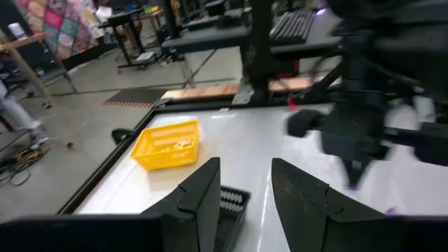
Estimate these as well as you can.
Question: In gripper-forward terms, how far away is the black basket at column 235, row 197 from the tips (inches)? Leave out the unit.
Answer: 8.6

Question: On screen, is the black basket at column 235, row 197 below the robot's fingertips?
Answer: yes

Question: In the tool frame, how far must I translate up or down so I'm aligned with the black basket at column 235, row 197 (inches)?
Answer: down by 7.1

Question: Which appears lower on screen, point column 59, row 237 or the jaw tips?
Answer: point column 59, row 237

